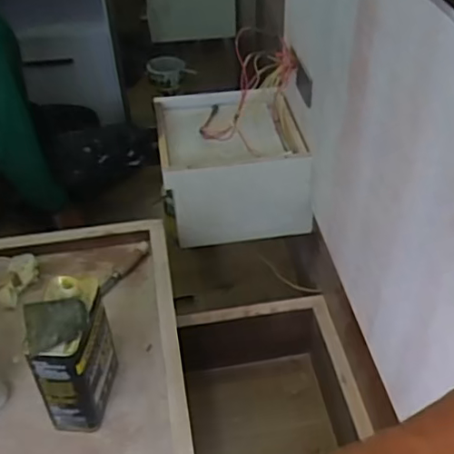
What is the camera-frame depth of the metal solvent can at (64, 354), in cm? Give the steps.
Opposite edges: (69, 297), (69, 431)
True size across the view ≈ 23.8 cm
Size in the image = 431 - 297 = 134 px
Focal length ≈ 580 px
Depth = focal length · true size / size in the image = 580 · 23.8 / 134 = 103.0 cm
